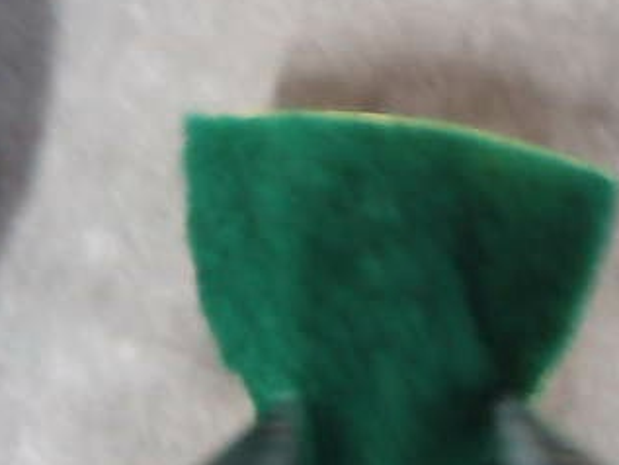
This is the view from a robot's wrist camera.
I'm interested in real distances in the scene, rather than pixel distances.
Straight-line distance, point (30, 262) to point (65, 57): thirty-nine millimetres.
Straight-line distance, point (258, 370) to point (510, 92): sixty-six millimetres.
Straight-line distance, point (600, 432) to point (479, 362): forty-two millimetres.
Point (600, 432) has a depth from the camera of one hundred fifty-six millimetres.
